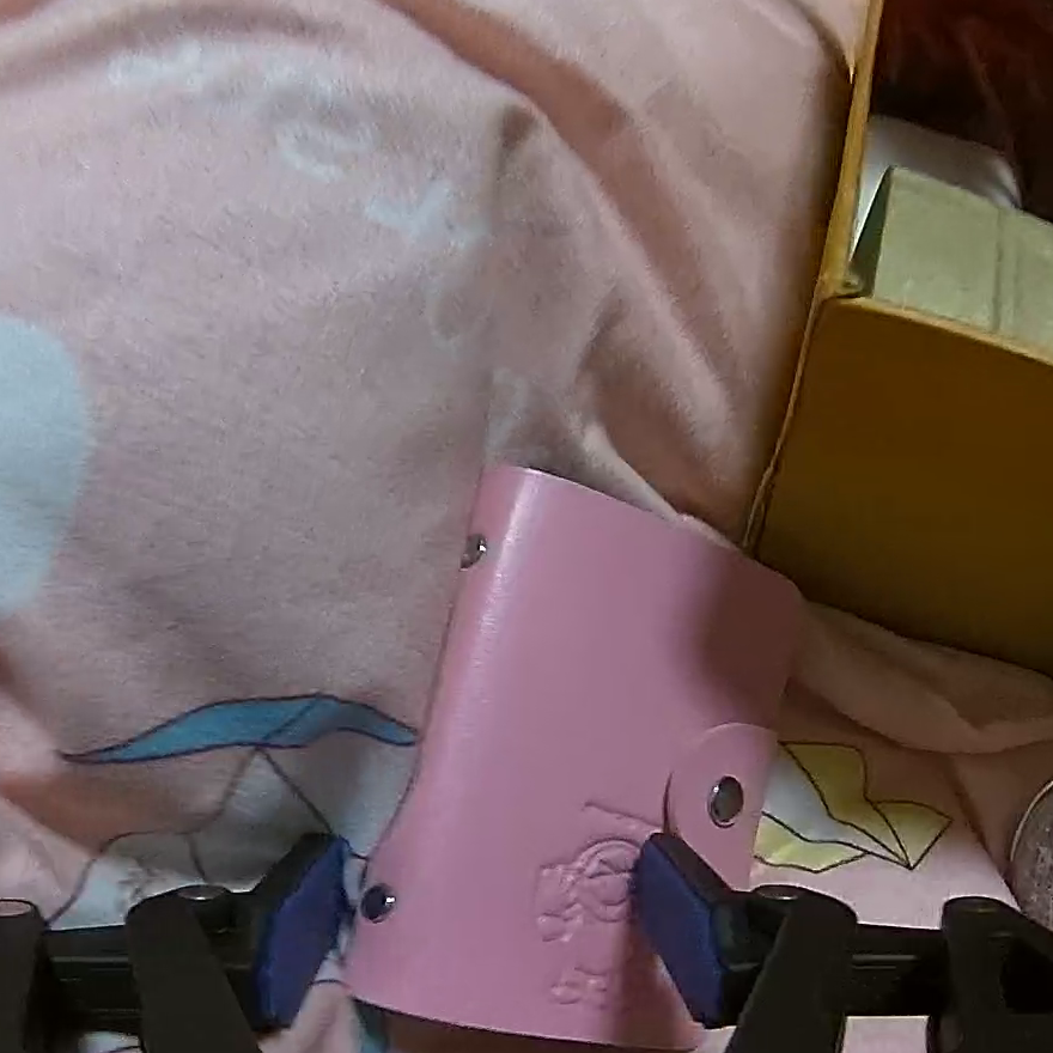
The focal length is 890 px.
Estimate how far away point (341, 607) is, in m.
0.13
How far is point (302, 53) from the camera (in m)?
0.12
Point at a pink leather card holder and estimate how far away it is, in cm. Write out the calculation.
Pixel: (589, 753)
Edge pixels: (508, 1036), (664, 521)
Size in pixels = √((664 - 508)² + (1036 - 521)²) = 538 px
Physical size ≈ 10.3 cm
Distance from the camera = focal length · physical size / size in pixels = 890 · 10.3 / 538 = 17.0 cm
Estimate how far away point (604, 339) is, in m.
0.17
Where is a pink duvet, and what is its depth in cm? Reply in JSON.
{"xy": [193, 263], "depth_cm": 11.1}
